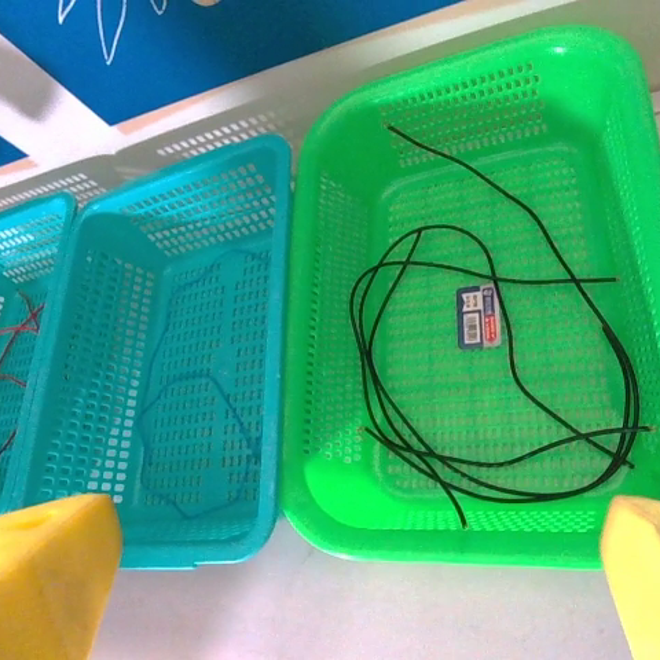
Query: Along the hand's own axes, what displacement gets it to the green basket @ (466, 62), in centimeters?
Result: Right: 8.4 cm, up: 7.0 cm, forward: 40.5 cm
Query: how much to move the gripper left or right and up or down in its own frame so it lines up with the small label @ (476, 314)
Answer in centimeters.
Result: Right: 9.6 cm, down: 11.6 cm
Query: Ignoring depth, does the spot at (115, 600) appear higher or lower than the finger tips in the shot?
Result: Lower
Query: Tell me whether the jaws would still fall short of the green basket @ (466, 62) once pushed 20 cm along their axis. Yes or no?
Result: Yes
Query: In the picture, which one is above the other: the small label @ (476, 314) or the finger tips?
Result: The small label @ (476, 314)
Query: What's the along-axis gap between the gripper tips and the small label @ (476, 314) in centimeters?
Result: 33.5 cm
